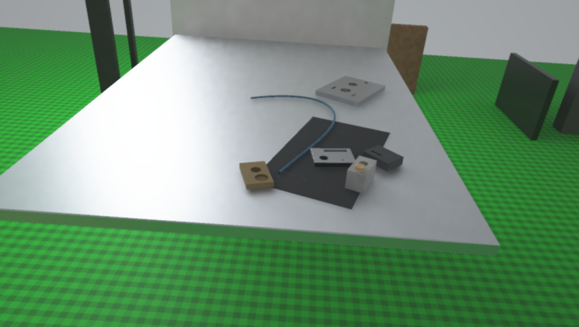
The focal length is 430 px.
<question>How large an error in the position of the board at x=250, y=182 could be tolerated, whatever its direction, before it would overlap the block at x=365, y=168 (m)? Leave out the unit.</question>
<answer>0.15</answer>
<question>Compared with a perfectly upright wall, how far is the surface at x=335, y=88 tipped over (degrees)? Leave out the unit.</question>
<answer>89</answer>
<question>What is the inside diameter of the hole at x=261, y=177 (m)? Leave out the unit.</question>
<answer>0.03</answer>
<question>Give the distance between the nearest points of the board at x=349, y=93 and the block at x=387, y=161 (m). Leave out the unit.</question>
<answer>0.30</answer>
